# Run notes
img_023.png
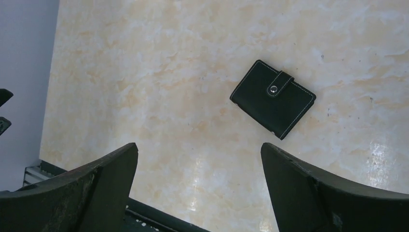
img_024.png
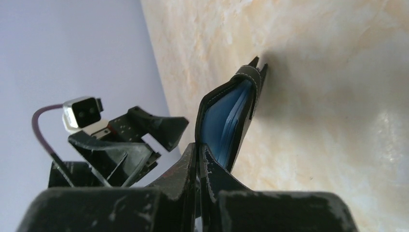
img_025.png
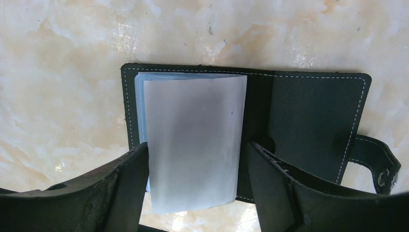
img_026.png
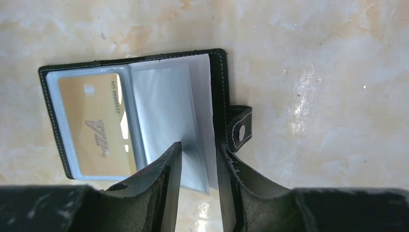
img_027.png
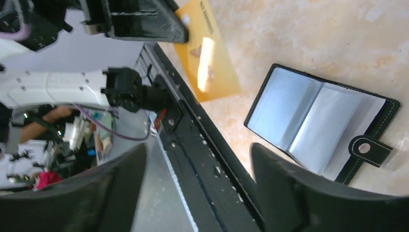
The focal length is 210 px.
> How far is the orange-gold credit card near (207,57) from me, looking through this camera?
Approximately 17.9 centimetres
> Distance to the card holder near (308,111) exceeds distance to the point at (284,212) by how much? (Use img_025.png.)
Approximately 4.8 centimetres
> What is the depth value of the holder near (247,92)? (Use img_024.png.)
Approximately 15.3 centimetres
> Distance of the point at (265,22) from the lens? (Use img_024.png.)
Approximately 18.5 centimetres
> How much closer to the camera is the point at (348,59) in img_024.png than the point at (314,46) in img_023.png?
17.6 centimetres
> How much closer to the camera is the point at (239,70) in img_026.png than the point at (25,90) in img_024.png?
52.4 centimetres
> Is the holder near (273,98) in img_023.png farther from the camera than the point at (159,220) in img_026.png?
Yes
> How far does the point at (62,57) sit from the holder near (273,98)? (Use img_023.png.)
Approximately 61.9 centimetres
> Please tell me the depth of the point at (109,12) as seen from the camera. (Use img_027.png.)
Approximately 19.3 centimetres
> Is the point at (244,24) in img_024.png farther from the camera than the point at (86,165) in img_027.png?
No
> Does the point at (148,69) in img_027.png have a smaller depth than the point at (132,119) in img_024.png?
No
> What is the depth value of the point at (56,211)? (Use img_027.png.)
Approximately 5.5 centimetres
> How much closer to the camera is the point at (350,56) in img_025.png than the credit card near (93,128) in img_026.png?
4.4 centimetres
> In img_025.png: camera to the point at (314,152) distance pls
Approximately 14.0 centimetres
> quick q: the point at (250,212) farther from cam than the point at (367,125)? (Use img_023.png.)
Yes
